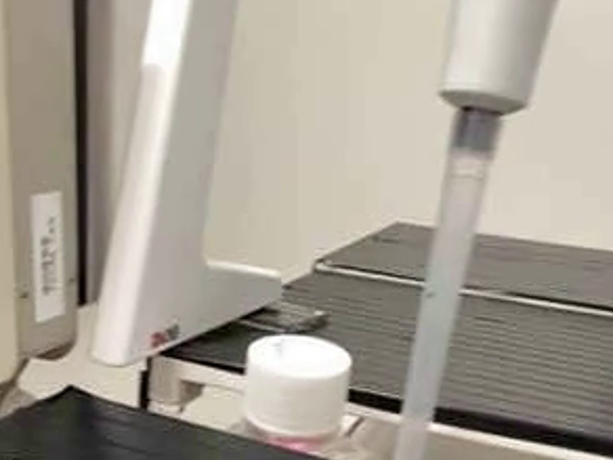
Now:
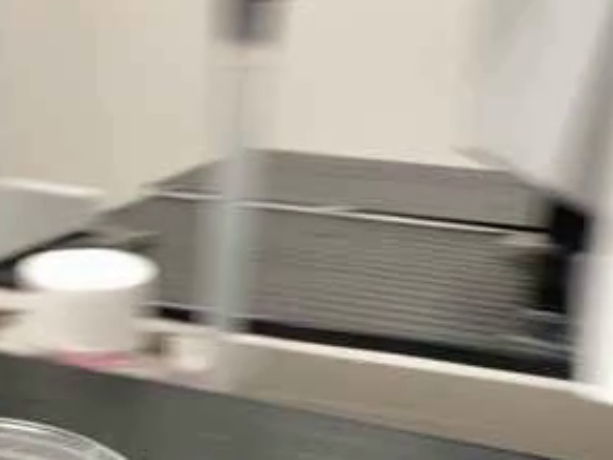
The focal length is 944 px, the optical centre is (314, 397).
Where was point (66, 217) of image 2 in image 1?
[258, 295]
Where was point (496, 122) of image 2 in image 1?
out of view
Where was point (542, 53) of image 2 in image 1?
out of view
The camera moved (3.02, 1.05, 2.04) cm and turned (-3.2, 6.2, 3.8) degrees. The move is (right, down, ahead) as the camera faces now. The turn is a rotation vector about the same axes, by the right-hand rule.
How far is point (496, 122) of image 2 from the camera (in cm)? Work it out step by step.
Same point in image 1: out of view, so can't triangulate
Depth: about 49.8 cm
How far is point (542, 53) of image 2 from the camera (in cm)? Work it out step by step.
Same point in image 1: out of view, so can't triangulate
Depth: about 43.1 cm
